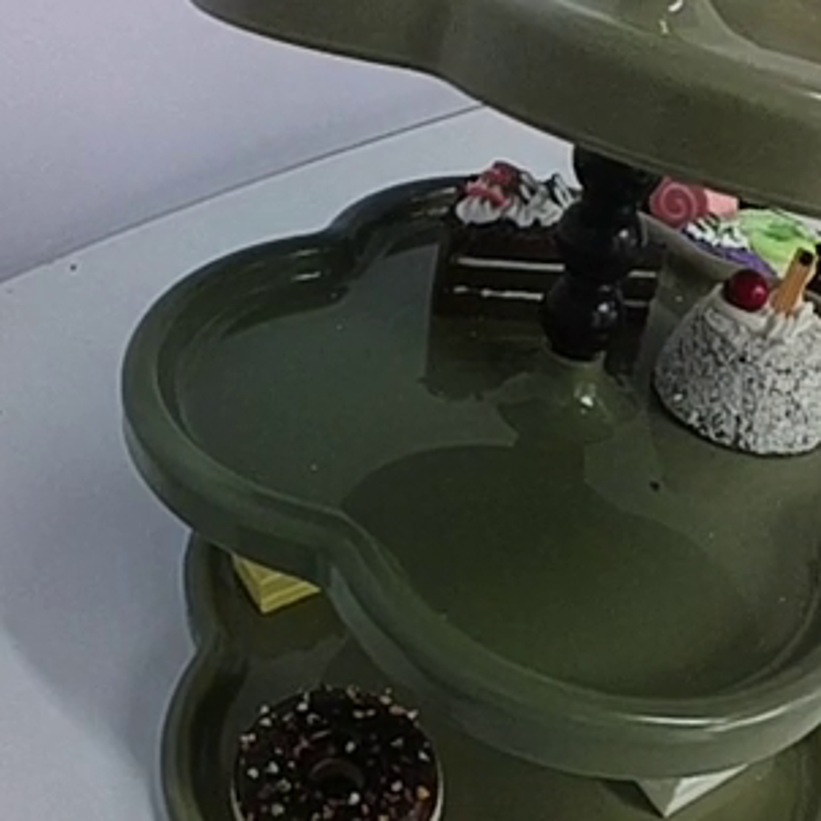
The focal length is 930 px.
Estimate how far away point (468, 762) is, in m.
0.32
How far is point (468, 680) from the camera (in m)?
0.18
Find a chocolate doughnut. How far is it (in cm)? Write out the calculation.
Position in the image: (341, 797)
Edge pixels: (232, 787), (441, 787)
Size in pixels = 441 − 232 = 209 px
Physical size ≈ 6.7 cm
Distance from the camera = focal length × physical size ÷ size in pixels = 930 × 6.7 ÷ 209 = 29.8 cm
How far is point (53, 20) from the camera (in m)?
0.48
